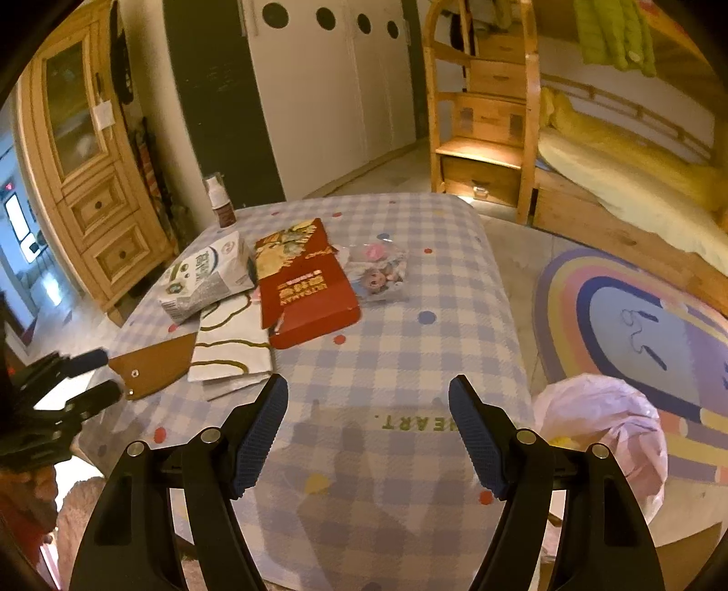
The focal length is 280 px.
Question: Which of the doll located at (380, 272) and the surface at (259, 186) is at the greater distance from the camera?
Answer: the surface at (259, 186)

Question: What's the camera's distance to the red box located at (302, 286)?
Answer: 239 millimetres

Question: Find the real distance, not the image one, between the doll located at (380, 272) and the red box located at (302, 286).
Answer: 70 millimetres

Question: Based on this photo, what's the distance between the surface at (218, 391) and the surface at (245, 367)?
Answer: 35 millimetres

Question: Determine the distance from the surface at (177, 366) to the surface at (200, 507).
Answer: 207 millimetres

